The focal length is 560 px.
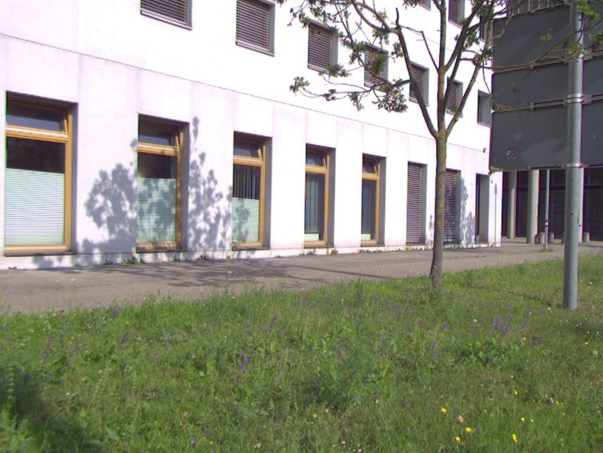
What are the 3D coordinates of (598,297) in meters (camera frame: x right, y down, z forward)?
(4.82, 1.11, 9.09)

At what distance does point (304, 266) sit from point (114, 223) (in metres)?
4.15

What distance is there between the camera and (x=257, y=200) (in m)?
15.3

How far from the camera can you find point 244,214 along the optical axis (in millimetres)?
14891

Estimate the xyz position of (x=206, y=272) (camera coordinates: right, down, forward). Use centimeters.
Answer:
(-179, 84, 1038)

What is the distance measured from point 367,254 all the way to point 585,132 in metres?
7.70

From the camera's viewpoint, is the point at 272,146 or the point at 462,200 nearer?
the point at 272,146

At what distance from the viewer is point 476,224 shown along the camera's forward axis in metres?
23.8

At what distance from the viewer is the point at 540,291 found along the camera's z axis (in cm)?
924

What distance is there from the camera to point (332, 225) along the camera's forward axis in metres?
17.1

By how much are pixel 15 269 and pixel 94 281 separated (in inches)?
77.4

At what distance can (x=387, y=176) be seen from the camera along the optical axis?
19023 mm

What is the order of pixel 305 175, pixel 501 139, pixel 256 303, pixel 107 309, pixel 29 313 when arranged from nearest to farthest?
1. pixel 29 313
2. pixel 107 309
3. pixel 256 303
4. pixel 501 139
5. pixel 305 175

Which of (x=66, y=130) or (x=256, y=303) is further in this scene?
(x=66, y=130)

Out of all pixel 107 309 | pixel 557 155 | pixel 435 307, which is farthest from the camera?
pixel 557 155

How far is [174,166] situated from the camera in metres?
13.4

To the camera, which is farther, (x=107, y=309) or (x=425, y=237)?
(x=425, y=237)

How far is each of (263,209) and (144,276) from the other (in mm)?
6028

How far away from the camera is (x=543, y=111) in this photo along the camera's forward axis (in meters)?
9.15

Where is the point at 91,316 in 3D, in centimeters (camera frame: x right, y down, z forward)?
(-209, 86, 549)

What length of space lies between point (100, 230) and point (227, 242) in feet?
11.1

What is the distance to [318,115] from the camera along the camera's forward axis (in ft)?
53.7

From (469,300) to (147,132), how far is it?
14.2 m
